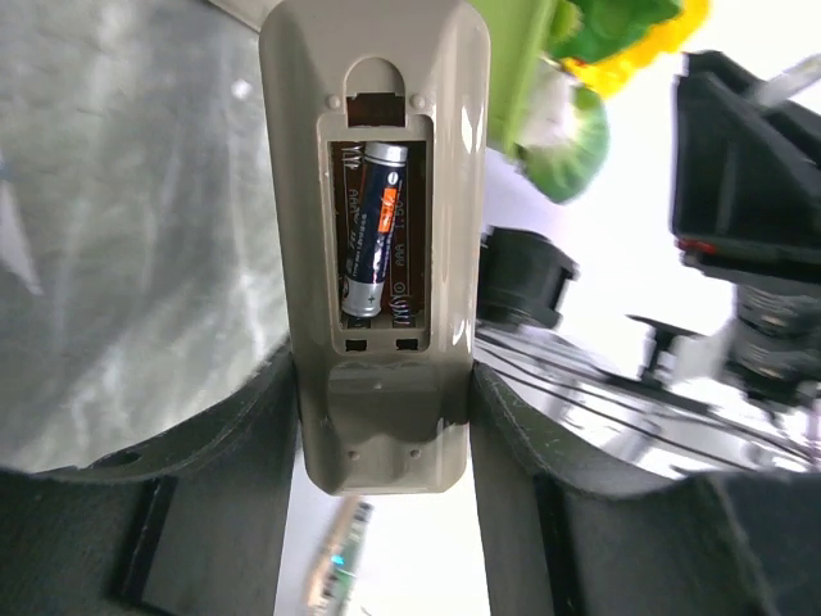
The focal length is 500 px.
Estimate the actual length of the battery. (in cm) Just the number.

4.1

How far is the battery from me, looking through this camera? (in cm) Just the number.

10.8

